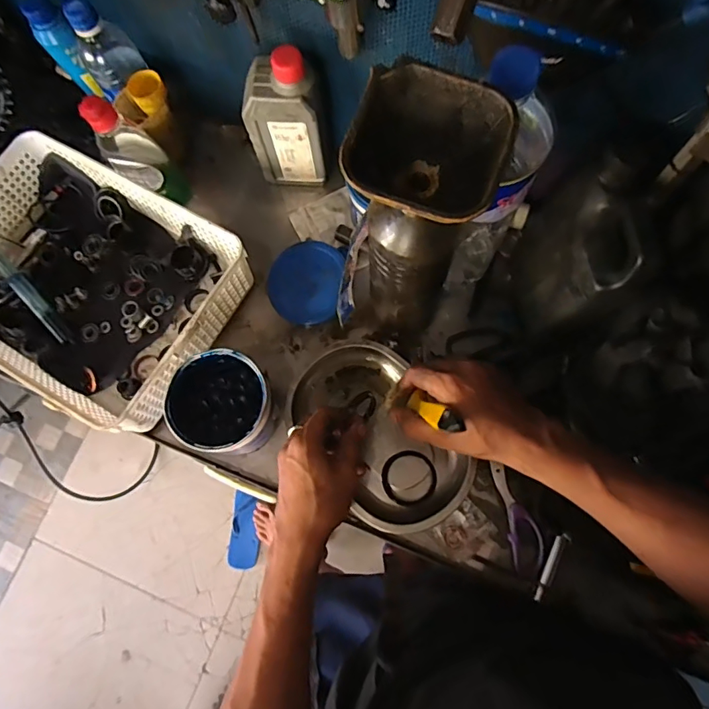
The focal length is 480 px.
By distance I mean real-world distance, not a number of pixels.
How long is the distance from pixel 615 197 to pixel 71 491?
1438mm

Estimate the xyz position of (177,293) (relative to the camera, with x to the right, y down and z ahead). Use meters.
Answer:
(-0.218, -0.075, 0.594)

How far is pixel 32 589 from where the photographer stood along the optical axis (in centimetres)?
133.1

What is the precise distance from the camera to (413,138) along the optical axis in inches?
12.78

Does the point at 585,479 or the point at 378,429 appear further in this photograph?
the point at 378,429

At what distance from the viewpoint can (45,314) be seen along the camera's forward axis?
0.57m

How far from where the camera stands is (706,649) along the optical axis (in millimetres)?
466

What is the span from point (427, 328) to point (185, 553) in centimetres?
110.9

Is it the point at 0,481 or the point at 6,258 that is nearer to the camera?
the point at 6,258

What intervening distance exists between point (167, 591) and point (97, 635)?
0.21 m

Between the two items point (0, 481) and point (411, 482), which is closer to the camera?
point (411, 482)

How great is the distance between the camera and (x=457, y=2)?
0.14 meters

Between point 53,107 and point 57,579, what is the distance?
1248mm

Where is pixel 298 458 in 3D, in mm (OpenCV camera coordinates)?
(-51, 94, 436)

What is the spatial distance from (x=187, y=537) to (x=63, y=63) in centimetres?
116.8

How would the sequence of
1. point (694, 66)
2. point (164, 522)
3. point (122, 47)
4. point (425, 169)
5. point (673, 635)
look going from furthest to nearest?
point (164, 522) → point (122, 47) → point (673, 635) → point (694, 66) → point (425, 169)

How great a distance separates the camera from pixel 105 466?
1379 millimetres

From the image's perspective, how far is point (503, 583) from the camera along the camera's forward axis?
502mm

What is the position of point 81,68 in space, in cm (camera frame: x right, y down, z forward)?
(-32.9, -34.5, 58.2)

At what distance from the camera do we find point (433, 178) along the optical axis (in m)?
0.33

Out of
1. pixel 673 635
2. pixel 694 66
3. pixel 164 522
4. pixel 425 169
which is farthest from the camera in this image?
pixel 164 522

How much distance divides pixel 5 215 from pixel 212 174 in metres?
0.26

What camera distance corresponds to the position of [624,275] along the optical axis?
40.1cm
